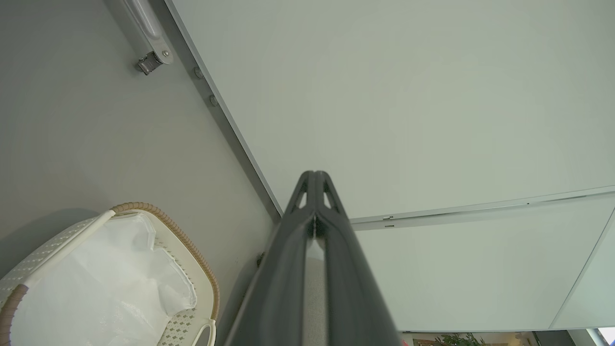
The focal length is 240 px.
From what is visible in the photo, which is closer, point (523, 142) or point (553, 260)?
point (523, 142)

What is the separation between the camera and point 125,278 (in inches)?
15.93

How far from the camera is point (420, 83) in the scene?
1.954 feet

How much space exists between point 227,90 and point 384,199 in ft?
2.079

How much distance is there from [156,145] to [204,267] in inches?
12.53

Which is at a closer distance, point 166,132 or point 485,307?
point 166,132

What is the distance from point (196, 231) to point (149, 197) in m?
0.166

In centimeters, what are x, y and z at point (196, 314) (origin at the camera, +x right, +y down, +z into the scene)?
(-22.0, 29.6, 45.4)

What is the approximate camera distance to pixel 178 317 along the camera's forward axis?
45.8 cm

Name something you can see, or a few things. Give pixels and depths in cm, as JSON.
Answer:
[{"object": "basket", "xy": [190, 247], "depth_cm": 42.8}]

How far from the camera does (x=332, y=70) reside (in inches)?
24.17

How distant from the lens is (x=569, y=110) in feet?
1.822

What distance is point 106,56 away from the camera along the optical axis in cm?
47.9

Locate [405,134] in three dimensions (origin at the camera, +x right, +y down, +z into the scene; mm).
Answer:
(286, -91, 685)

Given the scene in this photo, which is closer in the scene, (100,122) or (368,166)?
(100,122)

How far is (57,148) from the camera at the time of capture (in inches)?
14.97

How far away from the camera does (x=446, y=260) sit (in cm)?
98.4

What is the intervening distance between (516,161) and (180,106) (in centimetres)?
97.7
